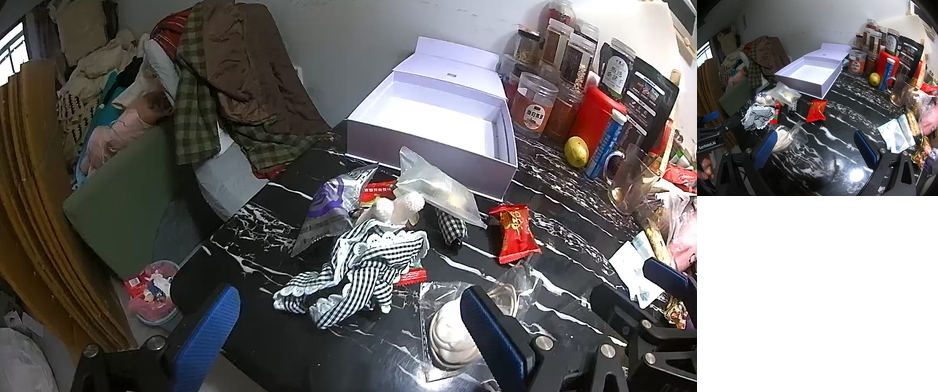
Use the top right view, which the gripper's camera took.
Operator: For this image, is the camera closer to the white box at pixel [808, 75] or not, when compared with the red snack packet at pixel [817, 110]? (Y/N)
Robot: N
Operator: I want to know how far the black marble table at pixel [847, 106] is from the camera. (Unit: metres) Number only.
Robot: 0.283
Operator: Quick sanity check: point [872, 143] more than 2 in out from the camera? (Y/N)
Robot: Y
